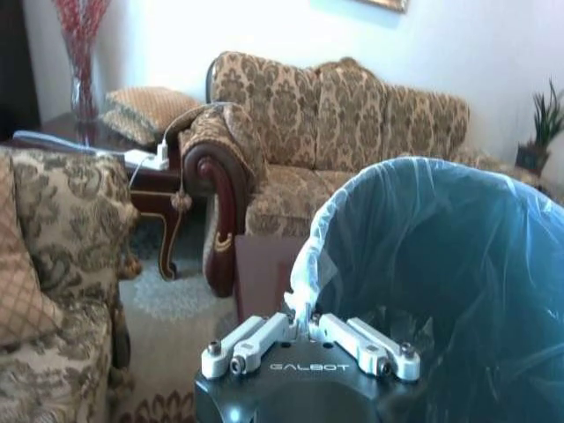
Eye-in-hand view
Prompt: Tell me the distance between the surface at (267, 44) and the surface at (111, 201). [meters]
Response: My estimate is 1.616 meters.

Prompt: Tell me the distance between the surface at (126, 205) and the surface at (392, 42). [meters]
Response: My estimate is 2.228 meters.

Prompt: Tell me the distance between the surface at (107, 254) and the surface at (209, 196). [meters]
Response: My estimate is 0.664 meters.

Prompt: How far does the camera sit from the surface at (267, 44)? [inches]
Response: Somewhere near 84.2 inches.

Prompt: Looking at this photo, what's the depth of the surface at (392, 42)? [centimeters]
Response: The depth is 233.1 centimeters.

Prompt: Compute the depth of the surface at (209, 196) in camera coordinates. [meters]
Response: 1.492 meters or so.

